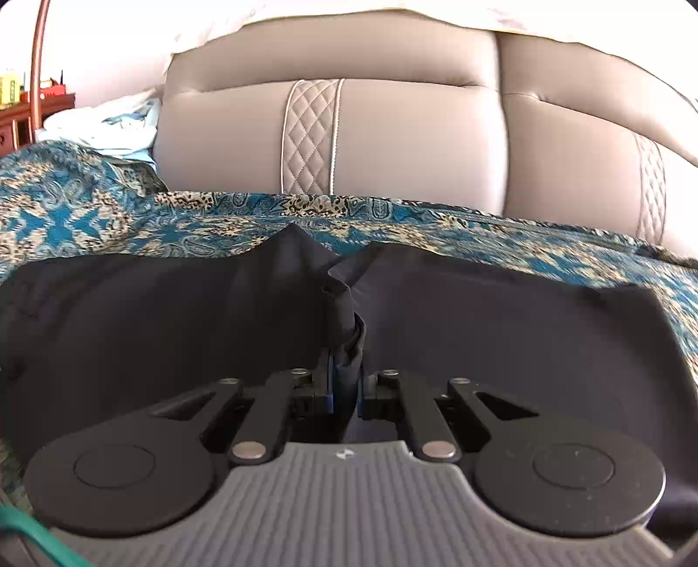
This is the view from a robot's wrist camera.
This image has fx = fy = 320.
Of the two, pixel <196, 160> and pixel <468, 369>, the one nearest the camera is pixel <468, 369>.
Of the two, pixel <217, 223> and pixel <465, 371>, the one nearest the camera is pixel <465, 371>.
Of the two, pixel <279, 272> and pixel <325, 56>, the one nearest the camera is pixel <279, 272>.
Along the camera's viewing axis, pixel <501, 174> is 49cm out.
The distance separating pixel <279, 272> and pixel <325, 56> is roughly 47cm.
